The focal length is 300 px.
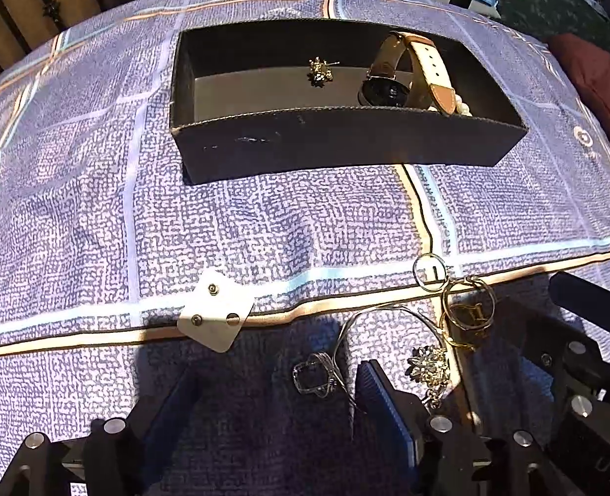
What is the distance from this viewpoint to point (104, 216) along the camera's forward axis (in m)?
0.131

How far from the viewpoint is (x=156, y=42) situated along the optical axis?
19.3 centimetres

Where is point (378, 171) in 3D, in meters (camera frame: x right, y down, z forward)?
(0.041, -0.043, 0.160)

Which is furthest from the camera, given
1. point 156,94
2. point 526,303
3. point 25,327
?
point 156,94

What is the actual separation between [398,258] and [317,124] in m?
0.072

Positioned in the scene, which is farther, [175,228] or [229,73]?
[229,73]

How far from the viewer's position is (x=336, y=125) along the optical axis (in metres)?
0.128

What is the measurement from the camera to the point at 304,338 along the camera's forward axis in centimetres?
12.0

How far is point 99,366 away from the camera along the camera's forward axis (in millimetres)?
103

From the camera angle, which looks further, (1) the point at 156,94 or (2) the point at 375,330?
(1) the point at 156,94

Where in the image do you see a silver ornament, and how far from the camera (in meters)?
(313, 377), 0.114 meters

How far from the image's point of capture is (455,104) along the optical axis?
125 millimetres

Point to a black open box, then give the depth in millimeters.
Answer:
(345, 136), 136 millimeters

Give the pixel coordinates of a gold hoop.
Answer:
(466, 313)

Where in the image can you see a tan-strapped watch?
(409, 68)

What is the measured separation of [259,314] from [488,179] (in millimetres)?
166

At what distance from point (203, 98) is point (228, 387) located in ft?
0.549

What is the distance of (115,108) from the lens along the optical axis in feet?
0.527

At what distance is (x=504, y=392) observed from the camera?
0.379 feet

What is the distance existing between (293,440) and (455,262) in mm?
115

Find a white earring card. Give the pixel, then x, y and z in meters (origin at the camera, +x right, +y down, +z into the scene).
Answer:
(216, 313), at (-0.037, 0.027, 0.120)

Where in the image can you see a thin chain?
(398,306)

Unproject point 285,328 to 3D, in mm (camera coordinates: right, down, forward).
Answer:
(-8, 33, 121)
